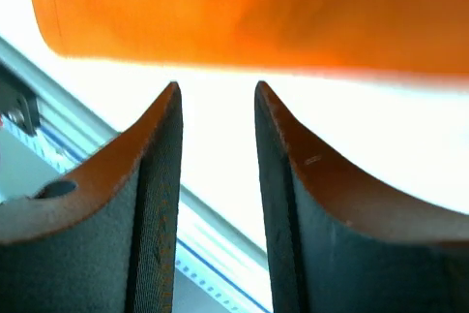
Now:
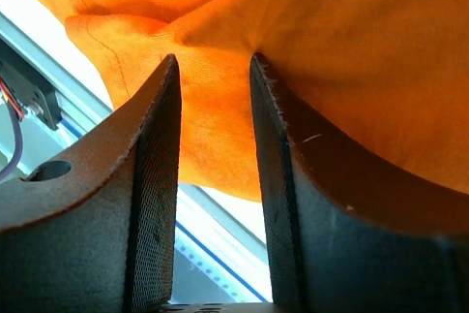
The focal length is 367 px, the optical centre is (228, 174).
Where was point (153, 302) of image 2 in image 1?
on the gripper
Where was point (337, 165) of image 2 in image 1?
moved
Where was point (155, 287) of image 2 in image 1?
on the gripper
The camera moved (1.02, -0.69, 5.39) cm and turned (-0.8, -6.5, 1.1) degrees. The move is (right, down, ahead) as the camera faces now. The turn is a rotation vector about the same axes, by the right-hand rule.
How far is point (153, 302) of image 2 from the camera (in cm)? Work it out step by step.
Same point in image 1: it moves with the camera, so can't triangulate
Depth: about 9.8 cm
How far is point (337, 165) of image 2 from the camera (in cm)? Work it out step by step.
Same point in image 1: it moved, so can't triangulate
Depth: about 7.0 cm
